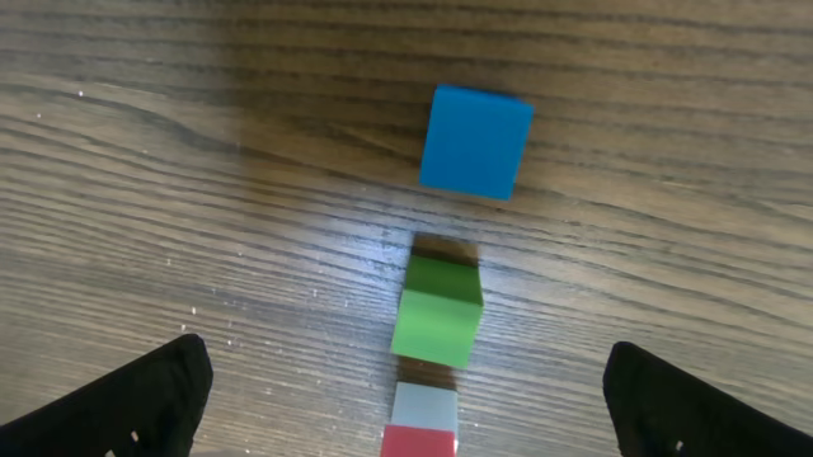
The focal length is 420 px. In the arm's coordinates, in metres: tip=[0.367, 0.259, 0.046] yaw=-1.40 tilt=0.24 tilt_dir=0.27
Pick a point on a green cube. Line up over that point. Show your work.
Green cube: pixel (441, 296)
Going straight down, the gripper lands at: (419, 282)
Error right in the image: about 0.008 m
Error up in the image: about -0.003 m
Image right, in the arm's axes = (cos(yaw), sin(yaw)) = (cos(-1.40), sin(-1.40)) = (0.170, -0.985)
Image up, in the arm's axes = (-sin(yaw), cos(yaw)) = (0.985, 0.170)
Move = error right * image right + error up * image up = 0.008 * (0.170, -0.985) + (-0.003) * (0.985, 0.170) = (-0.002, -0.008) m
Target = tip + move = (0.367, 0.259) + (-0.002, -0.008) = (0.365, 0.251) m
Length of the move = sqrt((-0.002)^2 + (-0.008)^2) = 0.008 m
Lined up before moving (within 0.02 m)? 0.008 < 0.02, so yes
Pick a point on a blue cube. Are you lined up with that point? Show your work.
Blue cube: pixel (478, 121)
Going straight down, the gripper lands at: (419, 282)
Error right in the image: about 0.017 m
Error up in the image: about 0.050 m
Image right, in the arm's axes = (cos(yaw), sin(yaw)) = (cos(-1.40), sin(-1.40)) = (0.170, -0.985)
Image up, in the arm's axes = (-sin(yaw), cos(yaw)) = (0.985, 0.170)
Move = error right * image right + error up * image up = 0.017 * (0.170, -0.985) + 0.050 * (0.985, 0.170) = (0.052, -0.008) m
Target = tip + move = (0.367, 0.259) + (0.052, -0.008) = (0.419, 0.251) m
Length of the move = sqrt(0.052^2 + (-0.008)^2) = 0.053 m
Lined up (within 0.02 m)? 0.053 >= 0.02, so no
